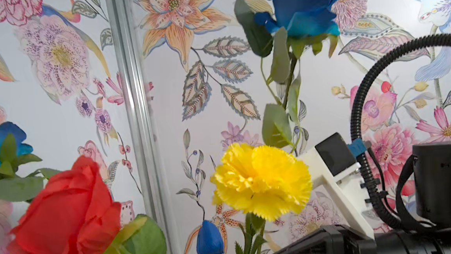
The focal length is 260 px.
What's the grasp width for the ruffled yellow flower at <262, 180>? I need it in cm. roughly 4.8 centimetres
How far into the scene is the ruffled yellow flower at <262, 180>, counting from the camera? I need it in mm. Roughly 182 millimetres.
